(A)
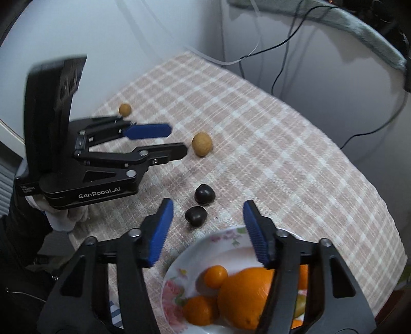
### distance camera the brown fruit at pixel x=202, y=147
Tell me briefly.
It's roughly 20.2 cm from the lens.

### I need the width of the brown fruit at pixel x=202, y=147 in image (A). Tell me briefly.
Something like 2.8 cm.

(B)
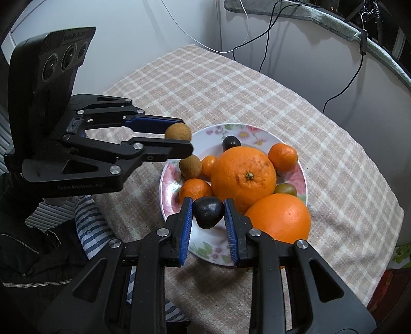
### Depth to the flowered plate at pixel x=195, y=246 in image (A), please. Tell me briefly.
About 14.0 cm.

